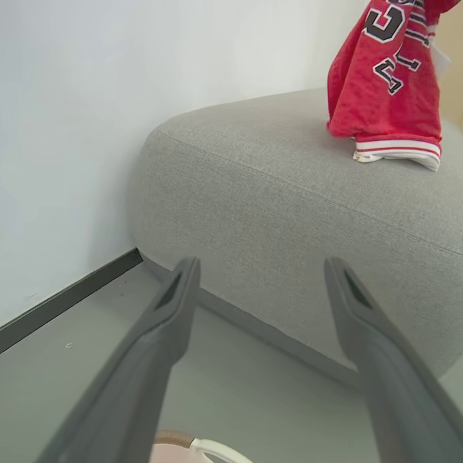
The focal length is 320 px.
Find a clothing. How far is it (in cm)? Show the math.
Pixel: (384, 92)
Edge pixels: (329, 72), (437, 84)
Span in the image = sqrt((437 - 329)**2 + (84 - 72)**2) = 109 px
True span ~ 14.3 cm
Depth = focal length * true span / span in the image = 320 * 14.3 / 109 = 42.0 cm
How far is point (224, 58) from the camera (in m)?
0.621
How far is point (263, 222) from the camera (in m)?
0.403
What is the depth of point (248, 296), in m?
0.457
